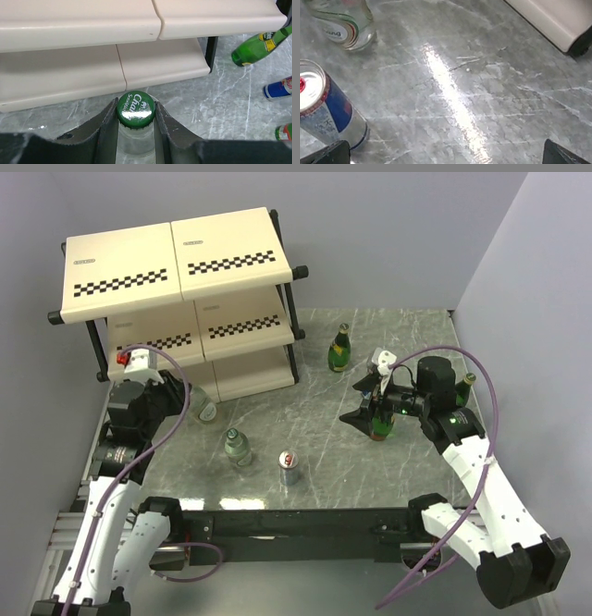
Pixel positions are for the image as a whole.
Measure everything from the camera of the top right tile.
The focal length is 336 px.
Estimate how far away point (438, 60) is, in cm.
43.9
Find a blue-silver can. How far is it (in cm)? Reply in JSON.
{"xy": [314, 105], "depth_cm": 27.9}
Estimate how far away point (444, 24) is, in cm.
45.9
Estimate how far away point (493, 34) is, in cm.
45.1
